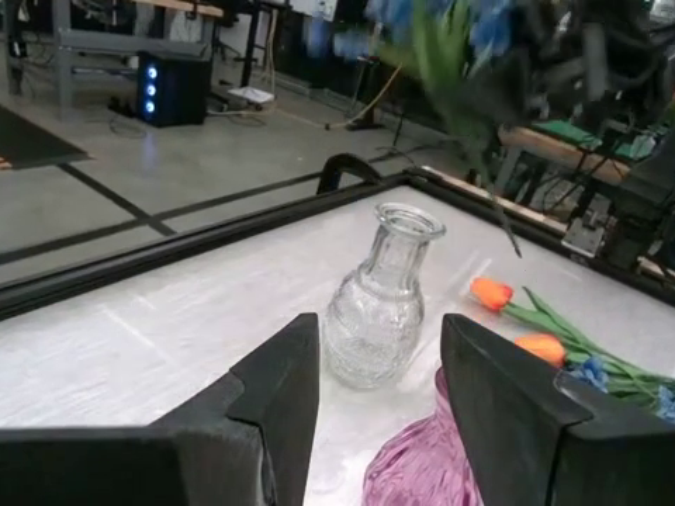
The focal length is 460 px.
How far are the fingers' ends from the pink vase at (x=426, y=457)?

Around 134 millimeters, I'd say.

